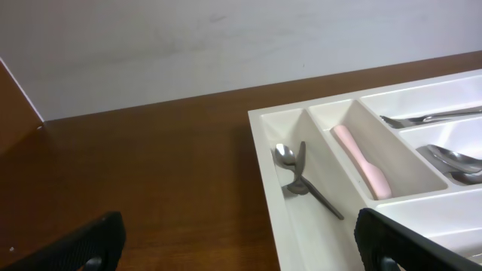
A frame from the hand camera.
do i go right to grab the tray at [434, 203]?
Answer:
yes
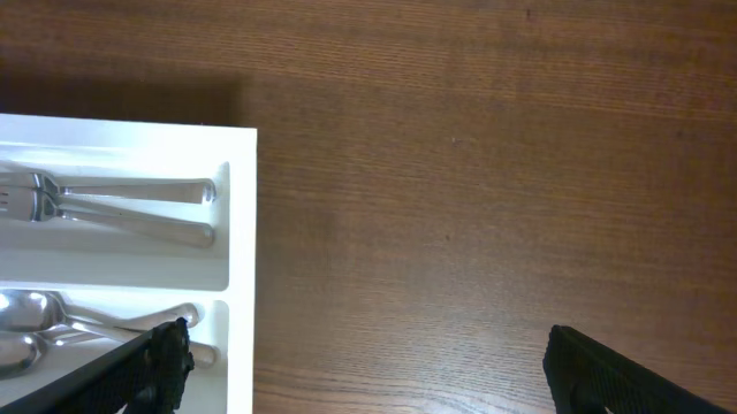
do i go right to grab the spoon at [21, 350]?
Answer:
no
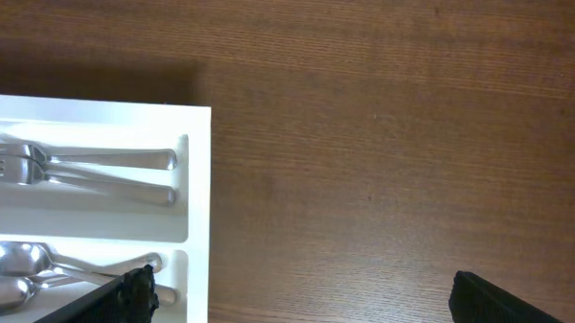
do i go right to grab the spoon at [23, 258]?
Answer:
no
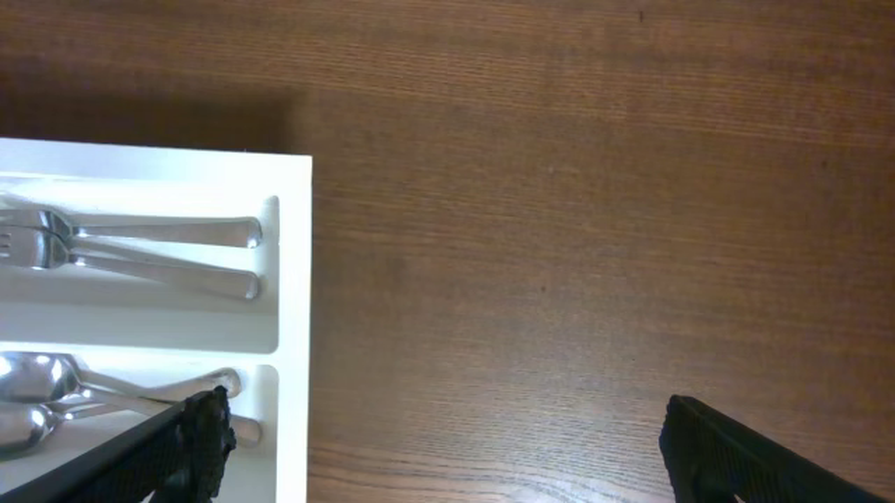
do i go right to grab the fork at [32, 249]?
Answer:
no
